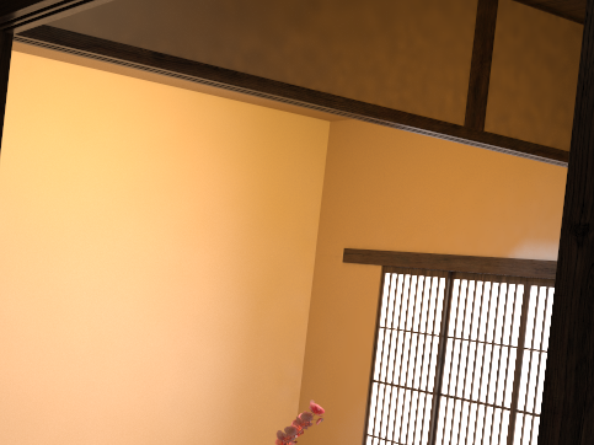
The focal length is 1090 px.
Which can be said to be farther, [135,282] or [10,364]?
[135,282]

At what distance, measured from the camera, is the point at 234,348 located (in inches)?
310

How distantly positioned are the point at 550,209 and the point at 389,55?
2689mm

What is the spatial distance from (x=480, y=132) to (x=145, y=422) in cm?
400

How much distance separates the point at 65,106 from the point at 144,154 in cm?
64

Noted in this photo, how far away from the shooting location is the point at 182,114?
7611 millimetres

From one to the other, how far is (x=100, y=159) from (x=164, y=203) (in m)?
0.56

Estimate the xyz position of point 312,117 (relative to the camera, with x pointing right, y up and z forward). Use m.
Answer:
(0.12, 0.78, 8.24)

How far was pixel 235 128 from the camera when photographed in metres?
7.86

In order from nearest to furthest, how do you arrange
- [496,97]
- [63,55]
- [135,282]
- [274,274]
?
[496,97] → [63,55] → [135,282] → [274,274]

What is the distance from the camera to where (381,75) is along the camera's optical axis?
406cm

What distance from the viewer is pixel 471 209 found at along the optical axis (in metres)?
6.99

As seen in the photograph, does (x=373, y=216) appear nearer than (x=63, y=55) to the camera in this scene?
No

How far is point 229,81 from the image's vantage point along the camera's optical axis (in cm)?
367

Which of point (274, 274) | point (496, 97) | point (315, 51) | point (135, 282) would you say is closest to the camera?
point (315, 51)

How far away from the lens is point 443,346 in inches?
279

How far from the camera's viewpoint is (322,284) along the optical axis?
8.17m

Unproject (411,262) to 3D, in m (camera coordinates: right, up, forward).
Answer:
(0.77, -0.27, 7.38)

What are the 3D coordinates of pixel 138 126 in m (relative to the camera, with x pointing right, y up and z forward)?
(-1.07, 0.65, 7.42)

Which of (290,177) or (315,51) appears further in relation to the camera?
(290,177)

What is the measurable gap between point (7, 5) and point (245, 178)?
496 cm

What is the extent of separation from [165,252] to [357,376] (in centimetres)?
161

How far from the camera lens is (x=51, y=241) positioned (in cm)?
706
